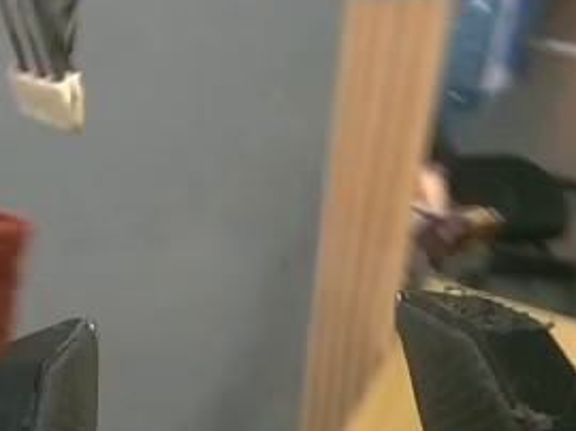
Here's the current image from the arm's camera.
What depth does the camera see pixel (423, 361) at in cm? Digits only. 10.2
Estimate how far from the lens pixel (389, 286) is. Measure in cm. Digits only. 45.9
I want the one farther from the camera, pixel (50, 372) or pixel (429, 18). pixel (429, 18)
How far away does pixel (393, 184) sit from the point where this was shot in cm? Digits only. 43.5
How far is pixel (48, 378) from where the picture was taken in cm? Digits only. 7.9
